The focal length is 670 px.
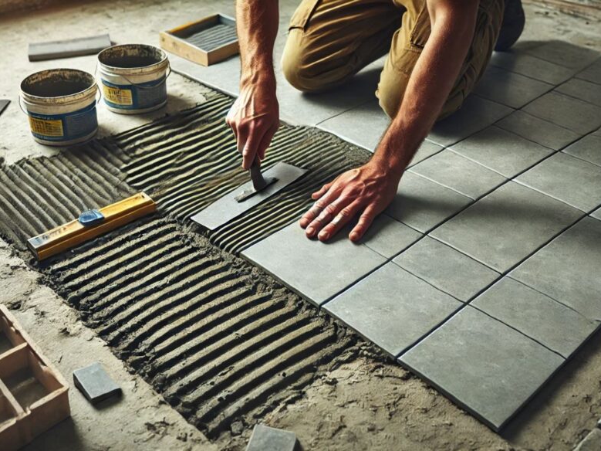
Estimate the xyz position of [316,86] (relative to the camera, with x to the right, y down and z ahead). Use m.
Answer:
(0.08, -0.64, 3.11)

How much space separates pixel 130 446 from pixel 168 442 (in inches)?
3.5

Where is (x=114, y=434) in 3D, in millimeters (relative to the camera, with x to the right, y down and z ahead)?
(-454, 509, 1638)

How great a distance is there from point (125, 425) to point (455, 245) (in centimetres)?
119

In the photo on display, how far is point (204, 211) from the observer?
7.86 feet

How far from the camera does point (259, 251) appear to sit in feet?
7.26

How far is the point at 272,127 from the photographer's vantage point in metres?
2.41

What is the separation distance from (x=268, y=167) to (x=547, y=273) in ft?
3.68

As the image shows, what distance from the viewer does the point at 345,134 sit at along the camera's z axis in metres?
2.88

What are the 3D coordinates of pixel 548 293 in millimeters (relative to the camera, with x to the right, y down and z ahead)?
(765, 208, 2055)

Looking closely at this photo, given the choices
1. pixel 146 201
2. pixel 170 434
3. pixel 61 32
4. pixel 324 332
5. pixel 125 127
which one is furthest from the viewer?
pixel 61 32

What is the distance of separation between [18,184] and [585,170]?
7.23ft

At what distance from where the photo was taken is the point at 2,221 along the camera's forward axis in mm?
2329

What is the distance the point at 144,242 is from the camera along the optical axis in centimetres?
227

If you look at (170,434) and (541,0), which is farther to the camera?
(541,0)

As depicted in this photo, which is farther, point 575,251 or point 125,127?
point 125,127

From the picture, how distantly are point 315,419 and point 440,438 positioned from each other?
31 cm

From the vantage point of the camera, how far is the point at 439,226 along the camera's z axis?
2.33m

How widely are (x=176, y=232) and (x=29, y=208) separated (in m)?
0.55

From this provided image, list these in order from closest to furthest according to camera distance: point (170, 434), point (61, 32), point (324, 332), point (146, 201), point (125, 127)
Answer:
point (170, 434) → point (324, 332) → point (146, 201) → point (125, 127) → point (61, 32)

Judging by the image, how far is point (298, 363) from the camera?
1.84m

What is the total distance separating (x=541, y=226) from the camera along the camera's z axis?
2.34m

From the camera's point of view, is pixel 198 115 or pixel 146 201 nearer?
pixel 146 201
